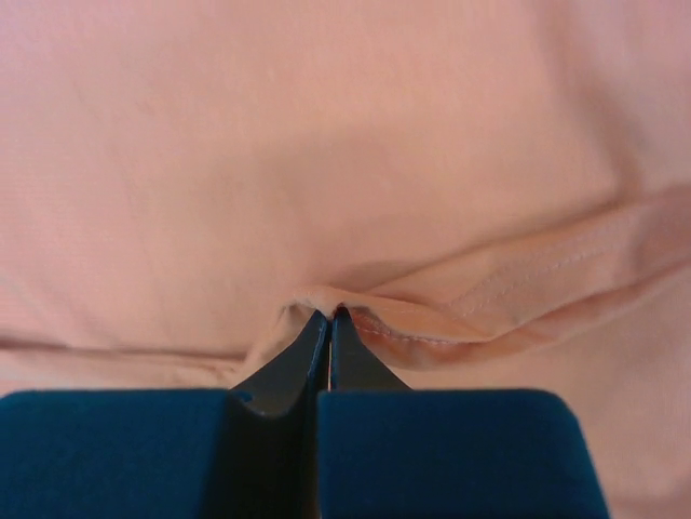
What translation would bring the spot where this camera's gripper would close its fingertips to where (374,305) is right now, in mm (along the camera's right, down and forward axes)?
(16, -3, 16)

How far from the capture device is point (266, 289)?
0.185 metres

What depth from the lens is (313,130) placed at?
0.548 feet

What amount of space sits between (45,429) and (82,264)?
0.647ft

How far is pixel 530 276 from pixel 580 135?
2.09 inches

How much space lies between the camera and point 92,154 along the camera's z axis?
0.616ft

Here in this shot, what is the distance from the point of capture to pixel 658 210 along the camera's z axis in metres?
0.148

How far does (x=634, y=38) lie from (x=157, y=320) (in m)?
0.220

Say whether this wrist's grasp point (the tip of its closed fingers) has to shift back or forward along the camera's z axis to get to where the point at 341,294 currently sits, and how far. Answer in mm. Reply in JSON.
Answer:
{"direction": "forward", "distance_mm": 22}

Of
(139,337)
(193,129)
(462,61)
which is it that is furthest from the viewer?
(139,337)

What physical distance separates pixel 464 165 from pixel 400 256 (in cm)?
4.3

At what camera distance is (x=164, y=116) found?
7.00 inches

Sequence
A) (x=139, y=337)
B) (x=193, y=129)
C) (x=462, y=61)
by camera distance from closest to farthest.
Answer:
(x=462, y=61), (x=193, y=129), (x=139, y=337)

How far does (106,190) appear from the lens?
0.624 ft

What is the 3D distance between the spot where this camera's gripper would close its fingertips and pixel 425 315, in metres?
0.040

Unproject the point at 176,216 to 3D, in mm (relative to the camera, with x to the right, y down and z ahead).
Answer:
(-76, -20, 186)

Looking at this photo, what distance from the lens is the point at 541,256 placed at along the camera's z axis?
0.514ft

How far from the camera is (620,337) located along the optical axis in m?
0.160

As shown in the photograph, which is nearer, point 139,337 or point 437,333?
point 437,333

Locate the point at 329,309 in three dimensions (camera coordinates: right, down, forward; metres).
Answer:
(-0.007, 0.017, 0.153)

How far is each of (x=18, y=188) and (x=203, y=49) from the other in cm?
11.5

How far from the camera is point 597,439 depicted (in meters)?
0.169

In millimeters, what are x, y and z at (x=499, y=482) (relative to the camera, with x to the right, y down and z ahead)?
(11, 16, 30)

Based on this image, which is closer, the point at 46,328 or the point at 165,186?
the point at 165,186

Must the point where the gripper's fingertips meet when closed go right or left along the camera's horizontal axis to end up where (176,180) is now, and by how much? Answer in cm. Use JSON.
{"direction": "left", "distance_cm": 6.8}

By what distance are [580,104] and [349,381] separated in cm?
13.0
